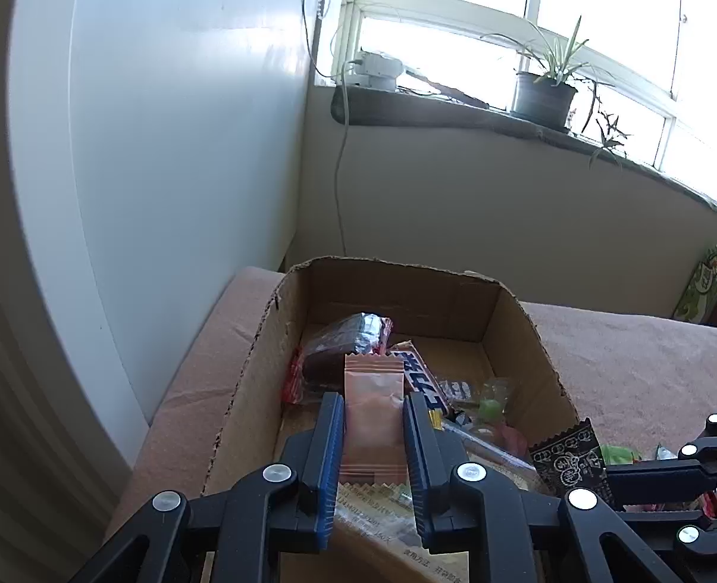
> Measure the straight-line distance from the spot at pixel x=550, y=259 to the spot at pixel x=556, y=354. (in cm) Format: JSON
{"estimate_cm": 56.5}
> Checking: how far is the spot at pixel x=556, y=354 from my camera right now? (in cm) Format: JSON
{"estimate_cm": 30.5}
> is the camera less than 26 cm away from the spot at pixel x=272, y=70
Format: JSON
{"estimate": false}
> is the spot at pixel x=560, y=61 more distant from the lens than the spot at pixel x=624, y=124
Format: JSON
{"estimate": false}
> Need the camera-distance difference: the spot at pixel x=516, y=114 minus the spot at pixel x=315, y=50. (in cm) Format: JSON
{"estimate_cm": 12.4}
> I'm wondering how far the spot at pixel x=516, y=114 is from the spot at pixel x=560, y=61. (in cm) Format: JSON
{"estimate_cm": 18.1}
